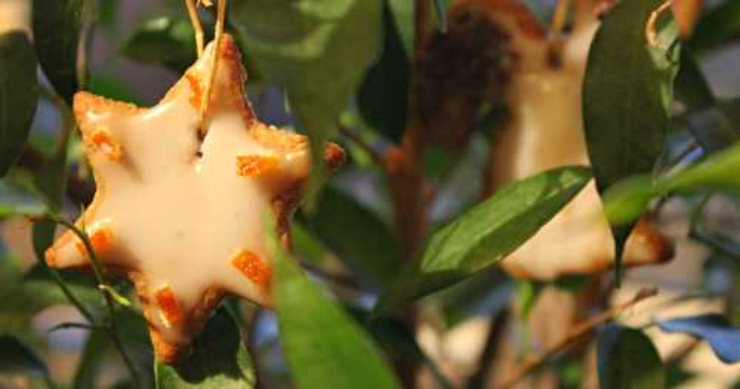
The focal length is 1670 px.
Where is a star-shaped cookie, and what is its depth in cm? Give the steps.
Position in the image: (188, 195)
Edge pixels: (159, 358), (227, 36)
Size in pixels = √((227 − 159)² + (358 − 36)²) = 329 px
Physical size ≈ 7.2 cm
Distance = focal length × physical size / size in pixels = 1670 × 7.2 / 329 = 36.5 cm
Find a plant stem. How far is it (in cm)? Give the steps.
Position in the image: (102, 290)
Edge pixels: (56, 215), (138, 382)
Size in pixels = √((138 − 56)² + (382 − 215)²) = 186 px
Physical size ≈ 4.5 cm
Distance = focal length × physical size / size in pixels = 1670 × 4.5 / 186 = 40.4 cm
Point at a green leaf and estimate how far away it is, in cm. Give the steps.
Position in the image: (486, 234)
Edge pixels: (376, 306), (585, 167)
Size in pixels = √((585 − 376)² + (306 − 167)²) = 251 px
Physical size ≈ 5.8 cm
Distance = focal length × physical size / size in pixels = 1670 × 5.8 / 251 = 38.6 cm
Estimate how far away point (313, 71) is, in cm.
30.9
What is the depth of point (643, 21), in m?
0.377
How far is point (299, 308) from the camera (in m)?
0.295
